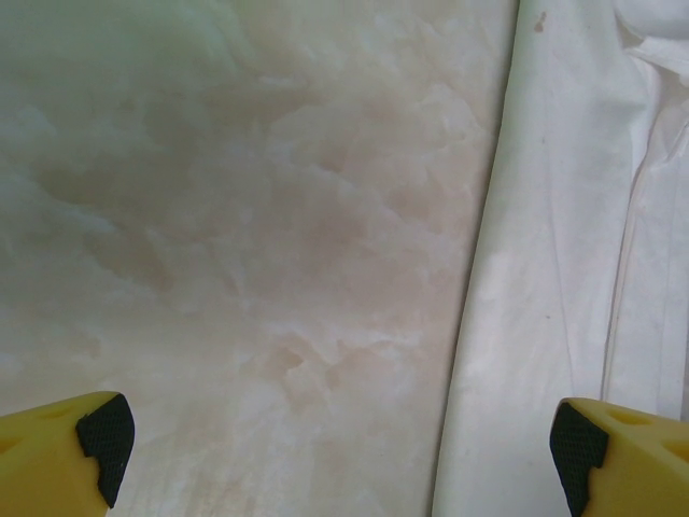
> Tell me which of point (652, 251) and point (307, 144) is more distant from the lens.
Point (652, 251)
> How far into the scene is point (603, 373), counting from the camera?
0.252 meters
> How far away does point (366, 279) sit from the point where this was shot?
0.179 meters
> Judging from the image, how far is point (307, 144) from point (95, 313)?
0.098 meters
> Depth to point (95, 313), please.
0.132 meters
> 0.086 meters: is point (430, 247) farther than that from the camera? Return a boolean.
True
